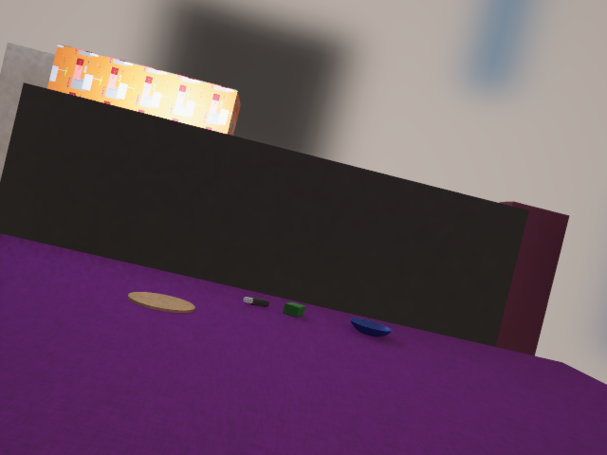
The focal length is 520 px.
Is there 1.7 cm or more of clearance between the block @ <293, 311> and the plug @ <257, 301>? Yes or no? yes
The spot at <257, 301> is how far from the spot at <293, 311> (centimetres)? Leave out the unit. 7.1
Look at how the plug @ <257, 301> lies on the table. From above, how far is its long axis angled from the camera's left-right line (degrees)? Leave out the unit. 25
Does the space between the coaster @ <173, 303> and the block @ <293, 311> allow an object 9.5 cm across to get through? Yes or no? yes
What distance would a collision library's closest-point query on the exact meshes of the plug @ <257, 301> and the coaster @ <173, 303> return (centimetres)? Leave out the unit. 14.3
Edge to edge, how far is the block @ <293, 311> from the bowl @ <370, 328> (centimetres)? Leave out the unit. 8.6
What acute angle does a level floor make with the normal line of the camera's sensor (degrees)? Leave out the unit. 1
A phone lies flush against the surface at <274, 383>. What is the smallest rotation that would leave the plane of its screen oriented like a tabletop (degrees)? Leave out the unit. 0
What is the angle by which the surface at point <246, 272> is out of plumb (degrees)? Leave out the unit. 0
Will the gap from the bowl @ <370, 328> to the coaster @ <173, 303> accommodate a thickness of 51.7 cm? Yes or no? no
